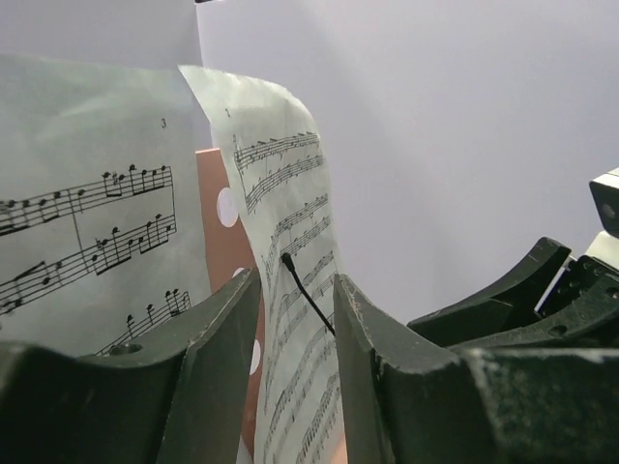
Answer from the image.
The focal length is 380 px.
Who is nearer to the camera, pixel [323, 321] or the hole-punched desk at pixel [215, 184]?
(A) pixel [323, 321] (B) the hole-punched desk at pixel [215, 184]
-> B
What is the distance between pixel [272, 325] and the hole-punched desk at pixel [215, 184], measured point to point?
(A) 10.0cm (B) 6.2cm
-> A
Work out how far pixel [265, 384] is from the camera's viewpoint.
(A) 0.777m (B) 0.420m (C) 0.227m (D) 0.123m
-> C
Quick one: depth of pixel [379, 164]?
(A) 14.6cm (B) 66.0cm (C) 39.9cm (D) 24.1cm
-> B
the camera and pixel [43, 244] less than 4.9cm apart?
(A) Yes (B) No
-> B
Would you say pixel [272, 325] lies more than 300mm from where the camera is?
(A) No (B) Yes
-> A
